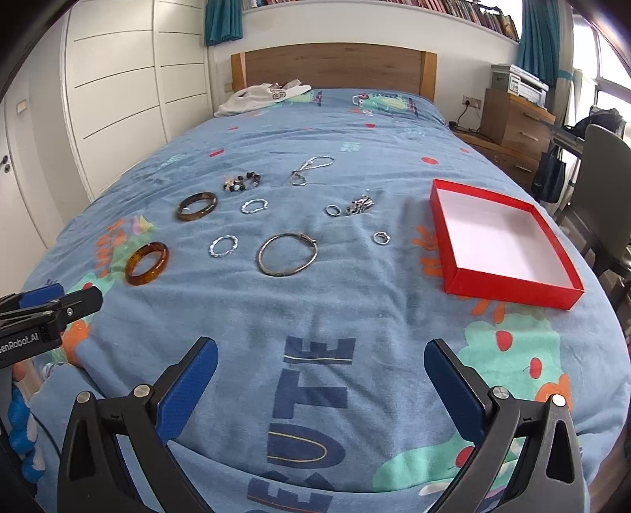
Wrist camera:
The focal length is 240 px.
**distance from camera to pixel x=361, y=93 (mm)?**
Estimated at 1190 millimetres.

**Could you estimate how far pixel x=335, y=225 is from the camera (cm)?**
Its depth is about 30.3 centimetres.

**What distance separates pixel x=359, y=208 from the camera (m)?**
Pixel x=359, y=208 sits about 0.334 metres away.

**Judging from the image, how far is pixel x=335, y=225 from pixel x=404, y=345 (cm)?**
Straight line: 17.2 centimetres.

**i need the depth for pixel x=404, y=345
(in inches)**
The depth is 7.6 inches.

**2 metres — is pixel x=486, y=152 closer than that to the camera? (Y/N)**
Y

